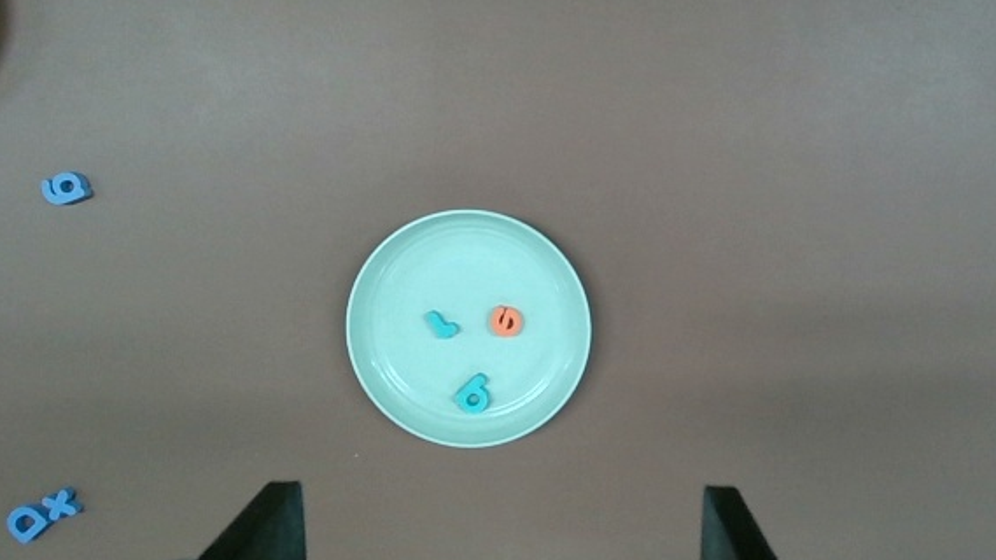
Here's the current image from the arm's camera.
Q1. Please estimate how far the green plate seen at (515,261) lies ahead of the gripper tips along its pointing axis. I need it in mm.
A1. 400

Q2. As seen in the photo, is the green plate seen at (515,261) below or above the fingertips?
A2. above

